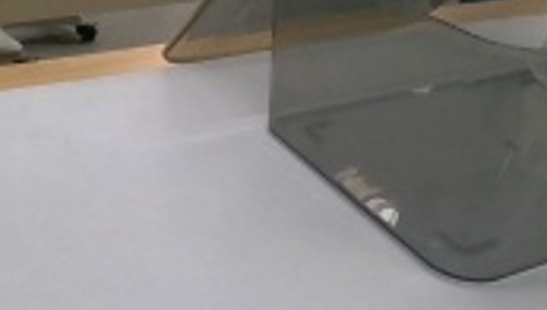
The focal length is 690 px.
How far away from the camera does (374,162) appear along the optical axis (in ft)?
0.993

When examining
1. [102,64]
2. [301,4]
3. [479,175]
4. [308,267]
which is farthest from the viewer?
[102,64]

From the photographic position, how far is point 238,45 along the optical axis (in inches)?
18.49

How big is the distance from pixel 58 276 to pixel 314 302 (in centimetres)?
10.1

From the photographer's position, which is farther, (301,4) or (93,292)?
(301,4)

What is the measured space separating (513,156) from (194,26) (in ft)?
0.809

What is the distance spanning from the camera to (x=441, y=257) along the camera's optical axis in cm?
28.0

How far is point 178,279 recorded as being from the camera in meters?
0.269

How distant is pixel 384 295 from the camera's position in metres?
0.270

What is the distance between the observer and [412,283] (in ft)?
0.913

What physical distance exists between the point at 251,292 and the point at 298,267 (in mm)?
26

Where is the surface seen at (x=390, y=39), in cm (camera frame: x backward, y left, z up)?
(-27.5, -4.4, 4.4)

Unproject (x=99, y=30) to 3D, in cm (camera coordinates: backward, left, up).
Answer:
(-216.9, 56.0, 39.9)

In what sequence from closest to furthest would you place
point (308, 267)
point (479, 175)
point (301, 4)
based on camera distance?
point (479, 175)
point (308, 267)
point (301, 4)

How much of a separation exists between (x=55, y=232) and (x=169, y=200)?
0.181ft

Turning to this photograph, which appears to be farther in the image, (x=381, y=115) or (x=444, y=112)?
(x=381, y=115)

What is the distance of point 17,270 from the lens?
0.265m

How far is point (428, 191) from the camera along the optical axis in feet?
0.902

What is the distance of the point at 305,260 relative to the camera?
285mm

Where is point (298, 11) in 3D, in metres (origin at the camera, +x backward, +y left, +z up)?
(-0.331, -0.011, 0.068)

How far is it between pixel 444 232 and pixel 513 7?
24.3 centimetres

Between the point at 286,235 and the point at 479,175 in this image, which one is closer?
the point at 479,175

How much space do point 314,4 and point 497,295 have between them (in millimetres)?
147
